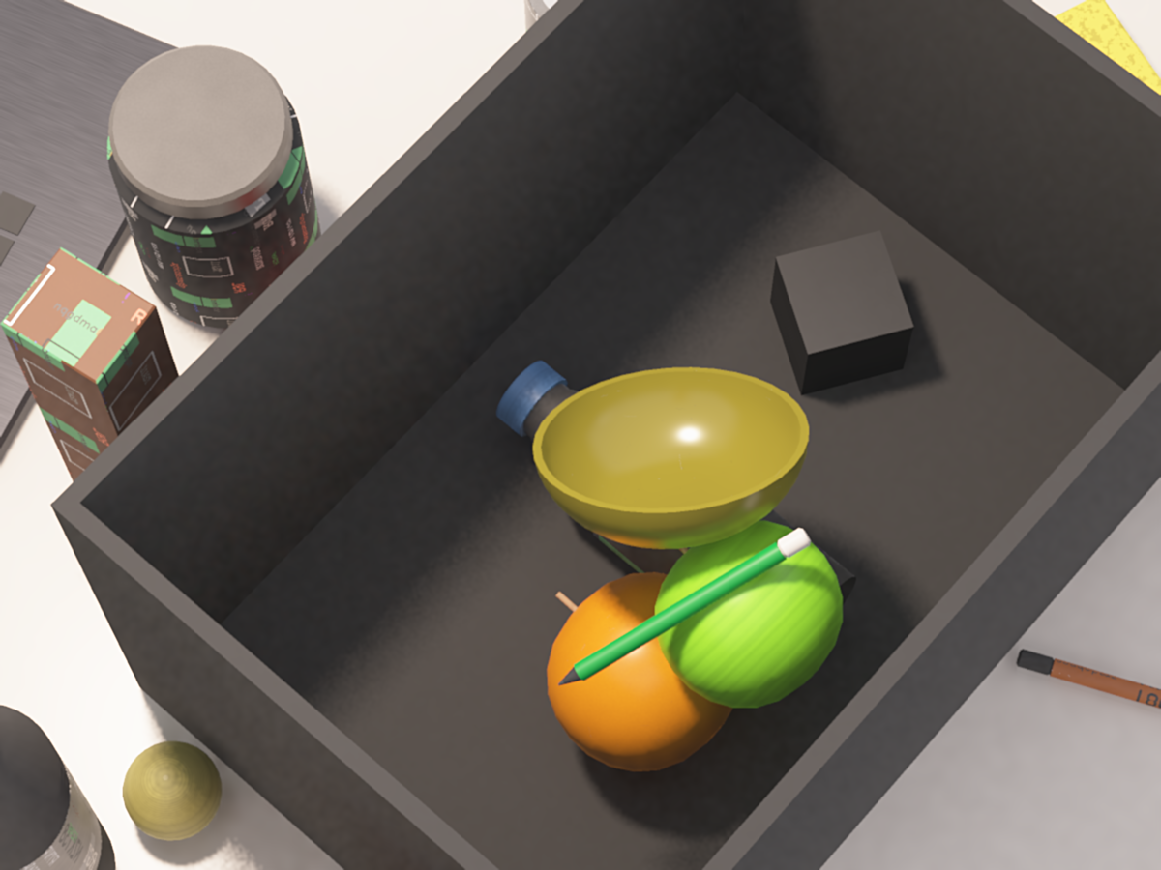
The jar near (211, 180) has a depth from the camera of 1.20m.
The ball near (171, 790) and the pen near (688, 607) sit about 0.23m from each other.
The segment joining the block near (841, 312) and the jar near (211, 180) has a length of 0.27m.
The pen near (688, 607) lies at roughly 1.10m from the camera.
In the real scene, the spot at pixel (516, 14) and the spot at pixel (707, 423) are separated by 0.28m, point to point.
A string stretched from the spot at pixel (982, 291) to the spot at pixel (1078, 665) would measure 0.17m.
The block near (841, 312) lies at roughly 1.26m from the camera.
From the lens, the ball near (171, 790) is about 1.20m away.
